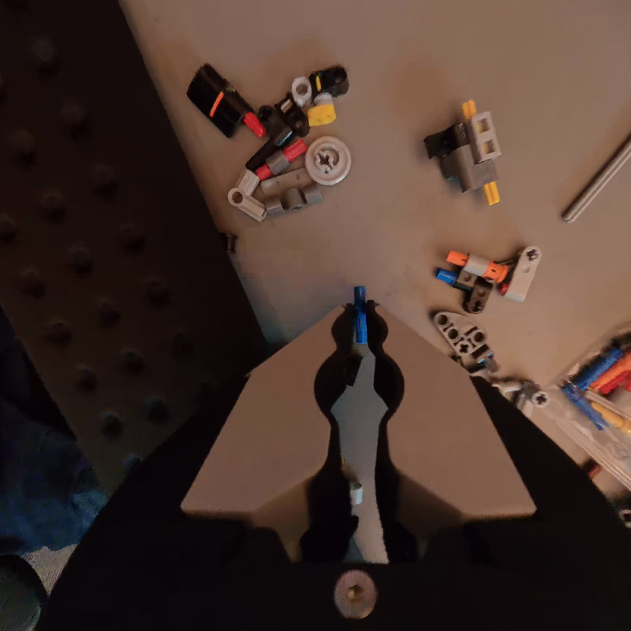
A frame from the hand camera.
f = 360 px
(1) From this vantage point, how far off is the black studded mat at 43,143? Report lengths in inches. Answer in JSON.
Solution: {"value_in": 6.1}
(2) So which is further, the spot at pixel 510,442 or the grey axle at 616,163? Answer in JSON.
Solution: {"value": "grey axle at 616,163"}
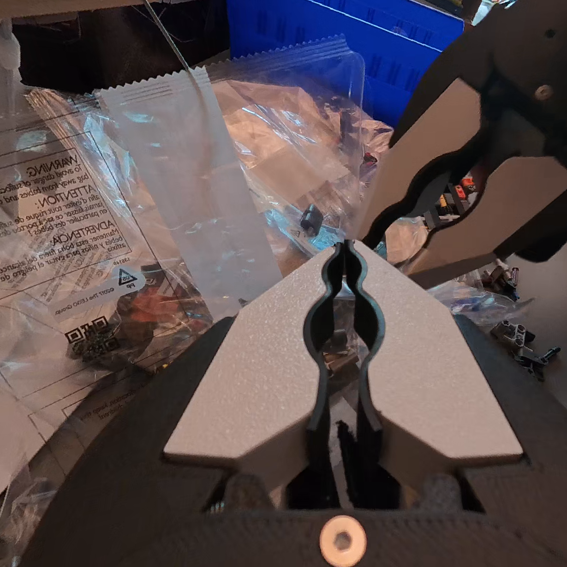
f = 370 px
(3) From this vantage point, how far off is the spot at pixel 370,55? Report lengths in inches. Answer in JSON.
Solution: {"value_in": 16.3}
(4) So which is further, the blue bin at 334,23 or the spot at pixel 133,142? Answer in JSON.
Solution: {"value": "blue bin at 334,23"}
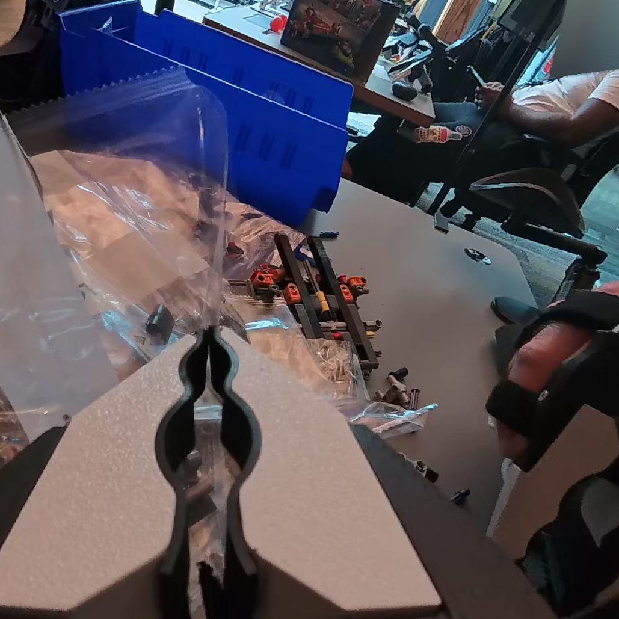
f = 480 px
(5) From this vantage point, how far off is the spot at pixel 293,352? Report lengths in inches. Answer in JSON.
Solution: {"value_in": 12.8}
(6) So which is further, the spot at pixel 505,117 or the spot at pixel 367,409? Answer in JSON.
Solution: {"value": "spot at pixel 505,117"}
